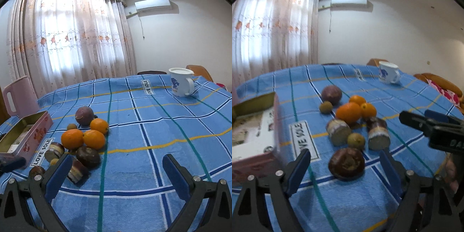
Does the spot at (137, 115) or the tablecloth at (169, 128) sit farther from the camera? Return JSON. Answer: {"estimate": "spot at (137, 115)"}
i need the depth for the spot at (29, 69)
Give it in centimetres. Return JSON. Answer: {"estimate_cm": 80.4}
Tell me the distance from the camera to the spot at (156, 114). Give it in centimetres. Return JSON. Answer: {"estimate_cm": 26.2}
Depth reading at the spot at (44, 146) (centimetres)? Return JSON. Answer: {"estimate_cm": 21.6}
